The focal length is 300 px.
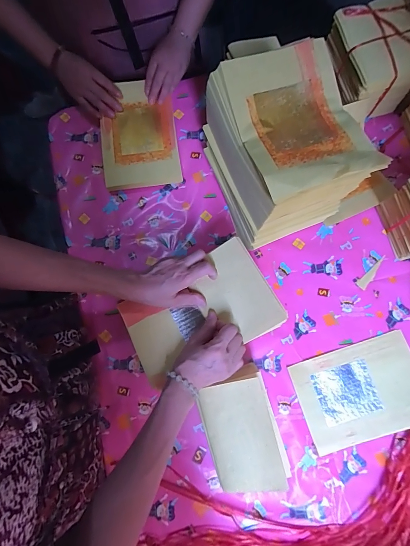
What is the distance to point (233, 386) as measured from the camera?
49.1cm

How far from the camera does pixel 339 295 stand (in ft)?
1.964

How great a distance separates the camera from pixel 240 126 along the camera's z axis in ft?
1.407

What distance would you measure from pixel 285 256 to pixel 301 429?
0.323 metres

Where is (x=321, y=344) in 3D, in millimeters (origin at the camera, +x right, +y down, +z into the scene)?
(221, 135, 583)

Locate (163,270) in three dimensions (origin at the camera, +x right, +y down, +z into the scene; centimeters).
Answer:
(-6.6, -0.5, 47.0)

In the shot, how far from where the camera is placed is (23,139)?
1.577 meters

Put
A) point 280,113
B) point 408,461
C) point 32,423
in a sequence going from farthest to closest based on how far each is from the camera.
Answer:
point 408,461
point 280,113
point 32,423

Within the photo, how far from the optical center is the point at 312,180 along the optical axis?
1.242ft

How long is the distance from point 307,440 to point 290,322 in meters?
0.209

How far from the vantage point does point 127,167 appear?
0.619 metres

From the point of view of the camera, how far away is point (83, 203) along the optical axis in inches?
24.87

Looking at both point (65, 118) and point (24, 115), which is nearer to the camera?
point (65, 118)

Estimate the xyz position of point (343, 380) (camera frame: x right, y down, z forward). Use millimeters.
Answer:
(257, 200, 572)

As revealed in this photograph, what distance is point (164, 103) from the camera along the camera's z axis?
24.38 inches

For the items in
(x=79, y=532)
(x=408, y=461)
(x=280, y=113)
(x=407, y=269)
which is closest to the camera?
(x=79, y=532)

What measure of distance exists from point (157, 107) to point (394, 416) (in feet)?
2.470

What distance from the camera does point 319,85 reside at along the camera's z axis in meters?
0.433

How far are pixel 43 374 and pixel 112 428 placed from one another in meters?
0.303

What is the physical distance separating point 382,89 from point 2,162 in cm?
186.8

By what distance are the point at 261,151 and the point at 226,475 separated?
1.624ft

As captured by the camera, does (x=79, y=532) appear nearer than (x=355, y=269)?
Yes
